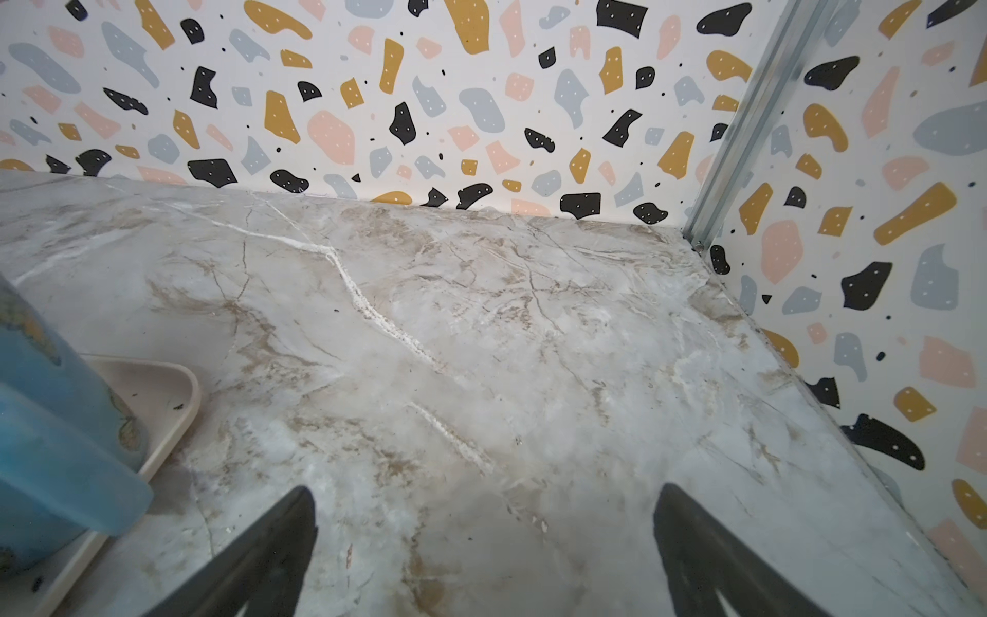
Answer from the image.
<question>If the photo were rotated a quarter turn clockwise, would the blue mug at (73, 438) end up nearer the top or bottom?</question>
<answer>top</answer>
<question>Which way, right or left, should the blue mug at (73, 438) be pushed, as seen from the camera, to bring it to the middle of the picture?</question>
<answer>right</answer>
